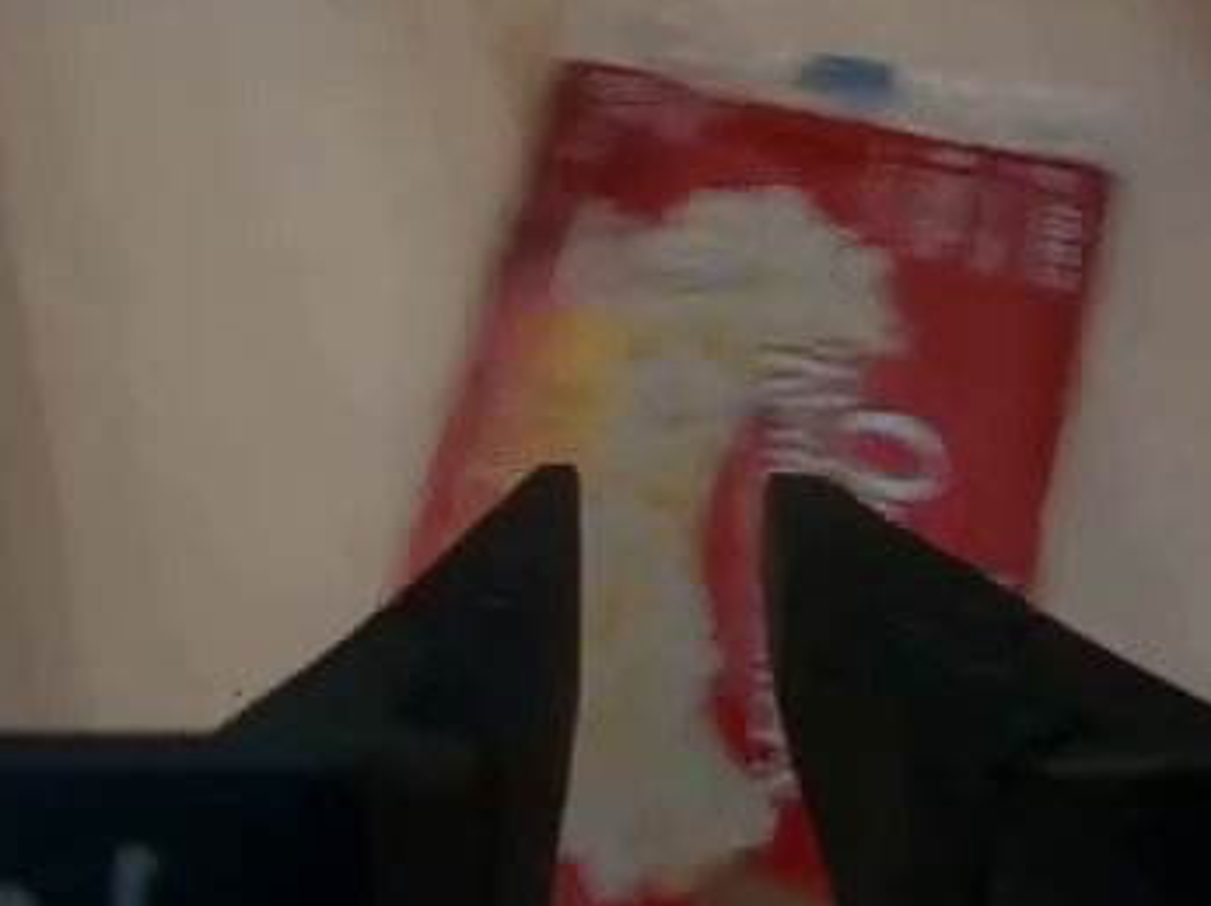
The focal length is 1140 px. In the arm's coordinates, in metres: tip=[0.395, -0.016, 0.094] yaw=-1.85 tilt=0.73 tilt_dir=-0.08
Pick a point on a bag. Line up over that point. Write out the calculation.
Bag: at (862, 355)
Going straight down, the gripper lands at: (745, 632)
Error right in the image ≈ 0.024 m
Error up in the image ≈ 0.047 m
Image right, in the arm's axes = (cos(yaw), sin(yaw)) = (cos(-1.85), sin(-1.85)) = (-0.276, -0.961)
Image up, in the arm's axes = (-sin(yaw), cos(yaw)) = (0.961, -0.276)
Move = error right * image right + error up * image up = 0.024 * (-0.276, -0.961) + 0.047 * (0.961, -0.276) = (0.039, -0.036) m
Goal = tip + move = (0.395, -0.016) + (0.039, -0.036) = (0.434, -0.052) m
Distance to move = sqrt(0.039^2 + (-0.036)^2) = 0.053 m
Already lined up (within 0.02 m)? 0.053 >= 0.02, so no
